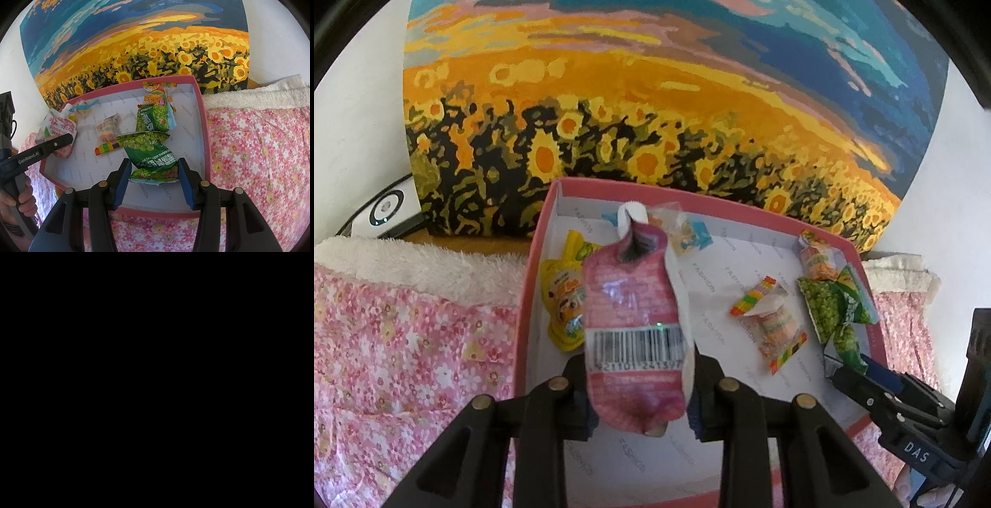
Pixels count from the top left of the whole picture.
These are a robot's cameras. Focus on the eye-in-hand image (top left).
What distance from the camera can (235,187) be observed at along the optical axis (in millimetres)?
98

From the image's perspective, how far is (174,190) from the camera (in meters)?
0.12

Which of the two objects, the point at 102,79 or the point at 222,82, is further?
the point at 102,79

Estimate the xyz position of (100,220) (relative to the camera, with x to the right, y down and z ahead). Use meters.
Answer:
(-0.028, 0.047, 0.043)

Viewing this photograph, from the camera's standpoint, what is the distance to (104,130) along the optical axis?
152mm

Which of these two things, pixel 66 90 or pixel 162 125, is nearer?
pixel 162 125

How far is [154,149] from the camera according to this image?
0.12 metres

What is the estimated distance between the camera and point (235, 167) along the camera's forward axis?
108 mm

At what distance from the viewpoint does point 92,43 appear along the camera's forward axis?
0.447 ft

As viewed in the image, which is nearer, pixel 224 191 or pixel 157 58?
pixel 224 191

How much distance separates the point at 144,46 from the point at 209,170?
6.97 inches

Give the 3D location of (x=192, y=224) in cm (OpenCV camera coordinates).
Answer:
(3.9, 10.0, 9.2)

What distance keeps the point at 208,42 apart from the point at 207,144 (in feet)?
0.47

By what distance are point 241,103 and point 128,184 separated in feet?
0.62

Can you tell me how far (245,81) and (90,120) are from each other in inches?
11.44

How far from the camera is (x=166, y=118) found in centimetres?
11.9

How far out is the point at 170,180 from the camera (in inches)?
4.29
